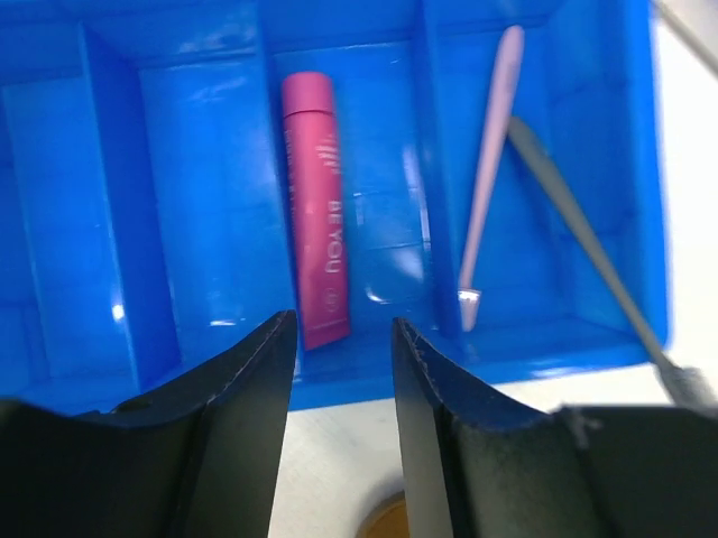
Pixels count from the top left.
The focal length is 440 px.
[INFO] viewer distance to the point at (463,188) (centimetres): 26.9
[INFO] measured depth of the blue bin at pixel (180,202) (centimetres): 27.1
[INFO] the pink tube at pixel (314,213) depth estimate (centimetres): 24.1
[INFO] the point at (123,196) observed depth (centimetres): 23.1
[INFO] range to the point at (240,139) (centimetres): 27.0
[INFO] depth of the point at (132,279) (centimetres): 23.0
